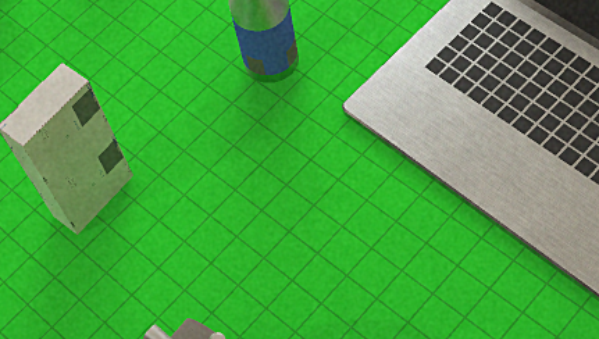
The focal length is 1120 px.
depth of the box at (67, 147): 105.4 centimeters.
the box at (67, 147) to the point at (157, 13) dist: 28.7 centimeters.
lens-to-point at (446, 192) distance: 113.4 centimeters.
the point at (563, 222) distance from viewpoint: 109.2 centimeters.
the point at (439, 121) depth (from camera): 116.1 centimeters.
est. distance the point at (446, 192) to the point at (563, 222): 11.7 centimeters.
